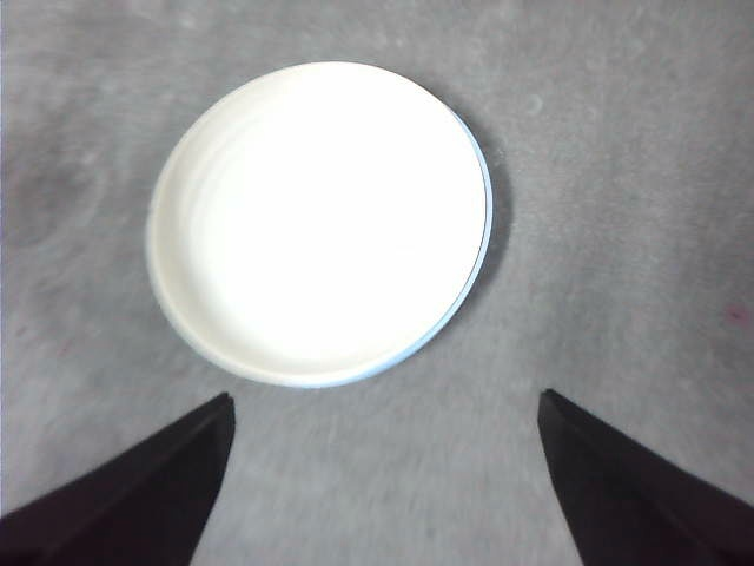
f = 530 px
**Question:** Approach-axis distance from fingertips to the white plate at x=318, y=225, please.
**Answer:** 23.1 centimeters in the pointing direction.

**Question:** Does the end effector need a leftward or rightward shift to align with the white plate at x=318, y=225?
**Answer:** Confirmed: left.

